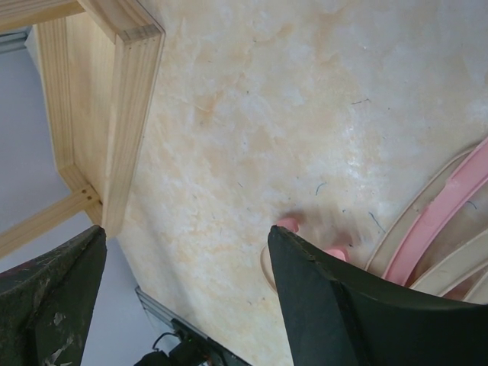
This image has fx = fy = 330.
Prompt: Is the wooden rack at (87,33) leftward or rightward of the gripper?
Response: The wooden rack at (87,33)? left.

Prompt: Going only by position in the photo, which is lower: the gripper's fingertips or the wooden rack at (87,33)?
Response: In the photo, the gripper's fingertips appear lower than the wooden rack at (87,33).

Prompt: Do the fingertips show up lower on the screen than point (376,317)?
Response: No.

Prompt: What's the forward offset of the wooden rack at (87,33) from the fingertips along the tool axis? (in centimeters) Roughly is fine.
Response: Approximately 40 cm.

